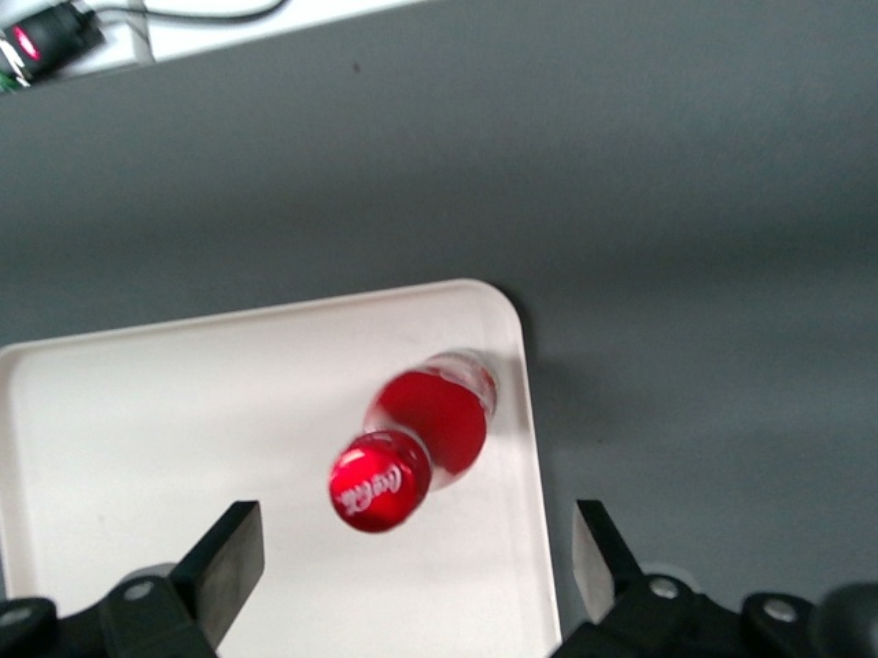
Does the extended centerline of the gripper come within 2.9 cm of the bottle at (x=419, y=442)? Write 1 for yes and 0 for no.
1
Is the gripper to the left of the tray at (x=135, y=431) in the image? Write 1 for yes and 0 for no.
0
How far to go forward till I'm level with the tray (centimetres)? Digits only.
20.2
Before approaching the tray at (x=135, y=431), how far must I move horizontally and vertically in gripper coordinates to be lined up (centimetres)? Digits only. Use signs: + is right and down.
(-20.5, 4.3)
